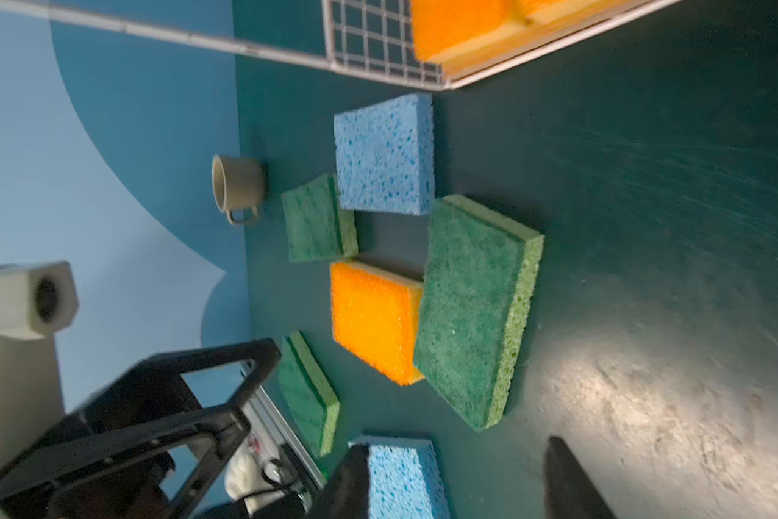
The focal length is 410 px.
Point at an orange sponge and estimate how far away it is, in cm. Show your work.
Position in the image: (373, 297)
Endpoints: (376, 268), (377, 370)
Span in the image = √((377 − 376)² + (370 − 268)²) = 102 px
Real span ≈ 7.6 cm
Depth = focal length × real span / span in the image = 410 × 7.6 / 102 = 30.5 cm
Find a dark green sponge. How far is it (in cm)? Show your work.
Position in the image: (308, 393)
Endpoints: (286, 338), (331, 447)
Span in the image = √((331 − 286)² + (447 − 338)²) = 118 px
Real span ≈ 12.7 cm
Depth = focal length × real span / span in the image = 410 × 12.7 / 118 = 44.1 cm
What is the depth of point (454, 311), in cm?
24.5
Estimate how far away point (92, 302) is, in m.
0.59
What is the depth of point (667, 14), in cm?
16.1
